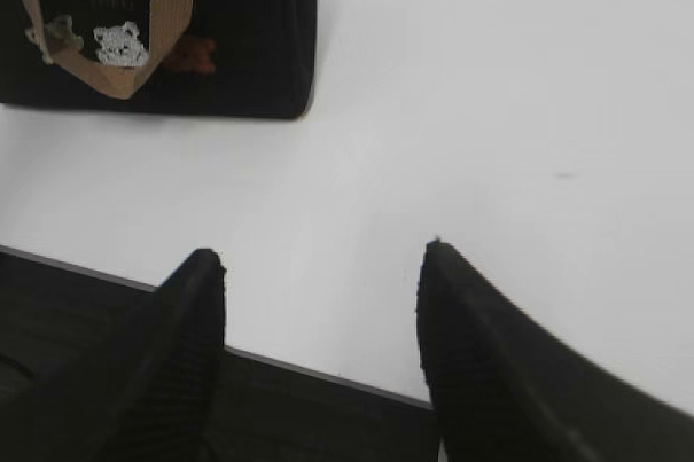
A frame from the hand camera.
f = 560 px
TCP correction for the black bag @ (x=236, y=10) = left: 5 cm / up: 2 cm
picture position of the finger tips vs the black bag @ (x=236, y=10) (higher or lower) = lower
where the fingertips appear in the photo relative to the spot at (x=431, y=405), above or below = above
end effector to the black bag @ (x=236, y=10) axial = 27 cm
